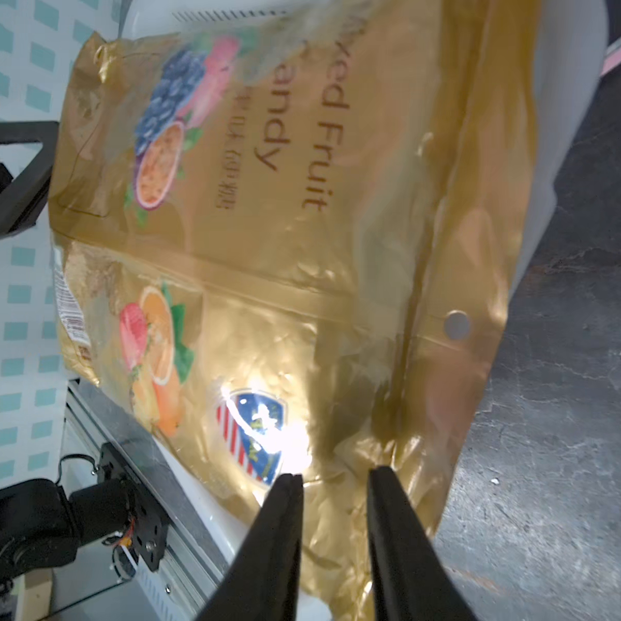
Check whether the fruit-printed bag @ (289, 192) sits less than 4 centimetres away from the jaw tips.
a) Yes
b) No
b
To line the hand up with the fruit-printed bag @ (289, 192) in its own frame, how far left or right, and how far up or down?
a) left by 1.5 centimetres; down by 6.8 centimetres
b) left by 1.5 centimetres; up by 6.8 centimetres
b
